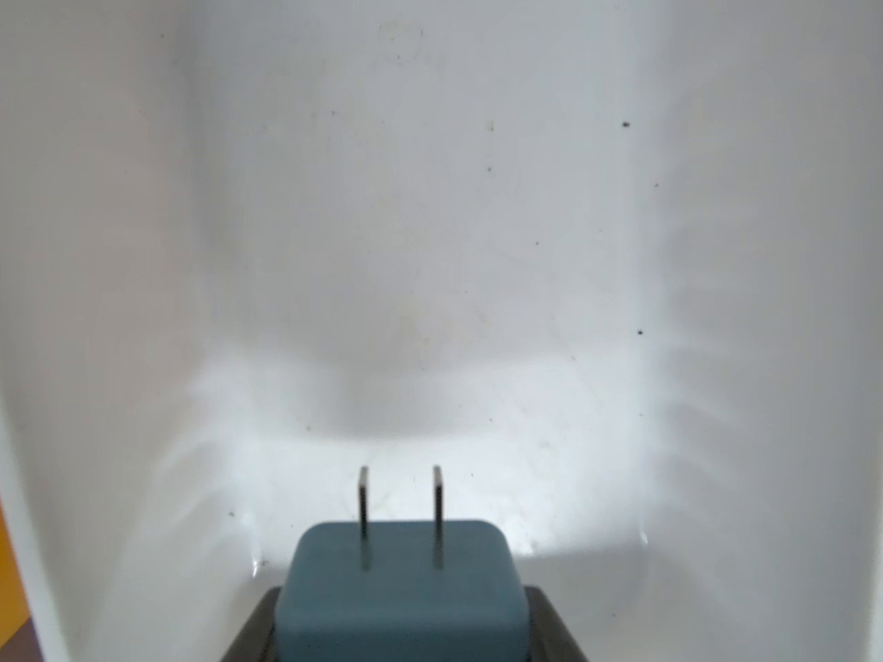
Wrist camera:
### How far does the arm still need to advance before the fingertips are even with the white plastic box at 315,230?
7.4 centimetres.

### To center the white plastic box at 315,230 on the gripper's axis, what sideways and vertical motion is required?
Left by 2.7 centimetres and up by 5.7 centimetres.

